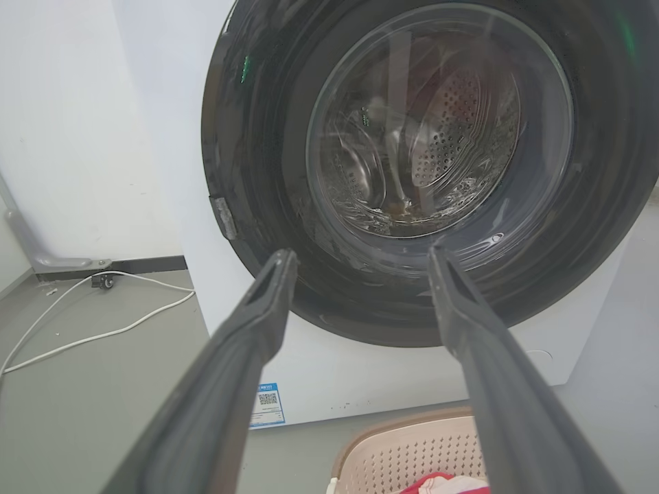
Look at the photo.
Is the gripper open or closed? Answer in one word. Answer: Open
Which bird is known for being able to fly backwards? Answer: The hummingbird
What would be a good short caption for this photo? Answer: A gripper reaches toward the round door of a white front-loading washing machine.
nearer the camera? the basket seen at (405, 450) or the point at (282, 235)
Answer in a sentence. Answer: Checking the basket seen at (405, 450) against the point at (282, 235), the one with less depth is the point at (282, 235).
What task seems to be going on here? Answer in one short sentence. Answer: The gripper seems to be doing laundry at a washing machine.
